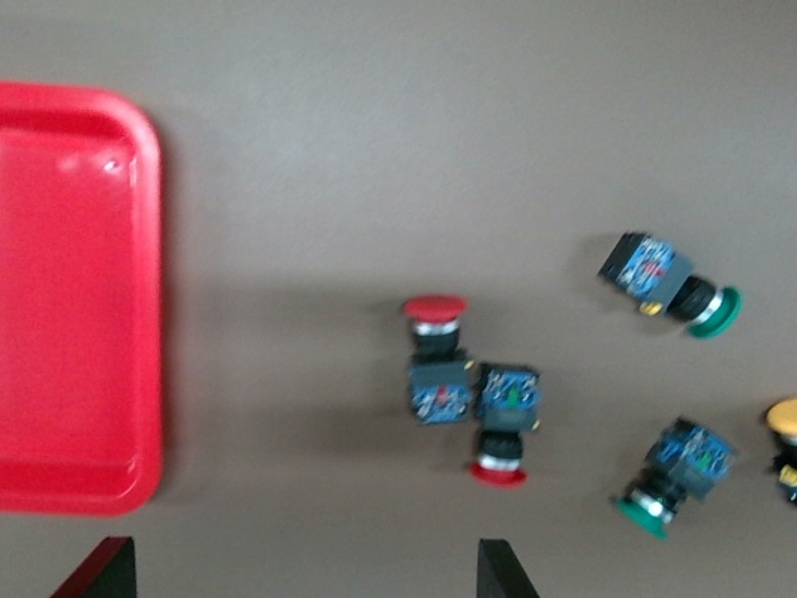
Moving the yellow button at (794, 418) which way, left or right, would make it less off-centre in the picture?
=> Left
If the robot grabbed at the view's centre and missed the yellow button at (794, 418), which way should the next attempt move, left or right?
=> Right
